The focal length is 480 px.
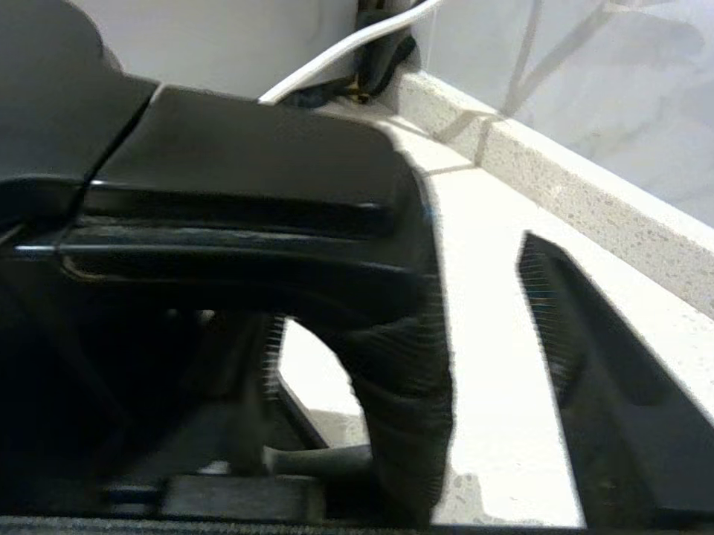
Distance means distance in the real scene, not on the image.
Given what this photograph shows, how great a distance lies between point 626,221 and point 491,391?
16.8cm

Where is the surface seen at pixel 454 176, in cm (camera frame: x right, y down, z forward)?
(8.4, -7.9, 41.6)

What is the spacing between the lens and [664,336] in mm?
293

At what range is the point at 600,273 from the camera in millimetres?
333

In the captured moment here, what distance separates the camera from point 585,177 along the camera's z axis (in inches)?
13.66

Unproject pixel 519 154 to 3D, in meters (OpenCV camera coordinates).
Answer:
(0.132, -0.092, 0.388)

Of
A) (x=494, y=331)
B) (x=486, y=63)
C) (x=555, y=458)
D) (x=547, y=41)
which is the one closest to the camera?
(x=555, y=458)

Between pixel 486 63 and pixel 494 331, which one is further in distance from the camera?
pixel 486 63

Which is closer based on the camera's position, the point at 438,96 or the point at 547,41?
the point at 547,41

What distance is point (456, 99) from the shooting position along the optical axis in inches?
17.00

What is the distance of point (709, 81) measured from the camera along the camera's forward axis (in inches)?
10.59

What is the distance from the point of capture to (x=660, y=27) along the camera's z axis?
0.279 metres

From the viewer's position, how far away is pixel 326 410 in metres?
0.242

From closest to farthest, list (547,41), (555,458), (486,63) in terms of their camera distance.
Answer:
1. (555,458)
2. (547,41)
3. (486,63)

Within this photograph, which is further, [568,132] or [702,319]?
[568,132]

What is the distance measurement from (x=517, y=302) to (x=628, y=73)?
0.544 ft

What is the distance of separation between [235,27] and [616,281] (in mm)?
342

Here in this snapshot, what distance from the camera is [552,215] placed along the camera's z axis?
380mm

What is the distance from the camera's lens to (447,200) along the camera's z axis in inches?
15.35

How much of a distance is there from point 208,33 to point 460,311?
280mm

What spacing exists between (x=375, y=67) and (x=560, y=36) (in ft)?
0.612

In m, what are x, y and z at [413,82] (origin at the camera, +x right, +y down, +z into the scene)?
(0.055, -0.180, 0.466)

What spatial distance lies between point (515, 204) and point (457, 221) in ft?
0.185
